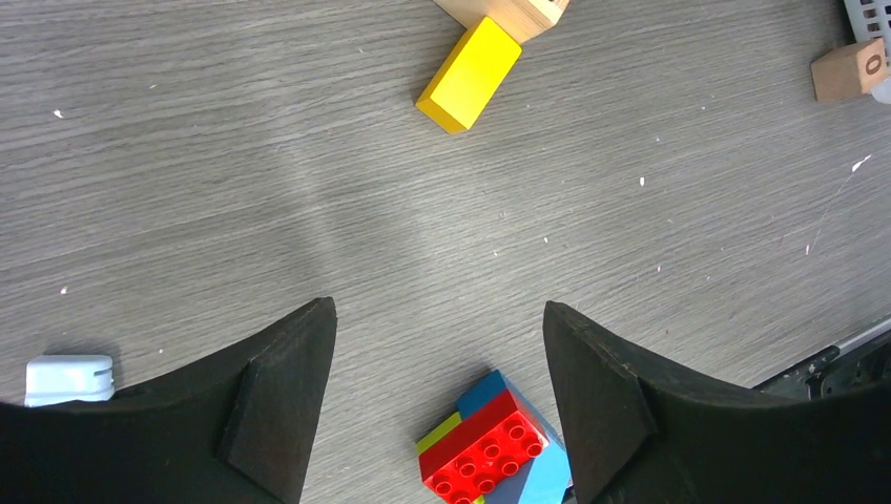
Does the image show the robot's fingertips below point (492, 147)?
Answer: Yes.
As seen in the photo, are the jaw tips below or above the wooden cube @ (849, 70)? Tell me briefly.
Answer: In the photo, the jaw tips are below the wooden cube @ (849, 70).
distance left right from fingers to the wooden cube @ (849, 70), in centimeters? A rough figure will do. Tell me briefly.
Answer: Just about 29 centimetres right.
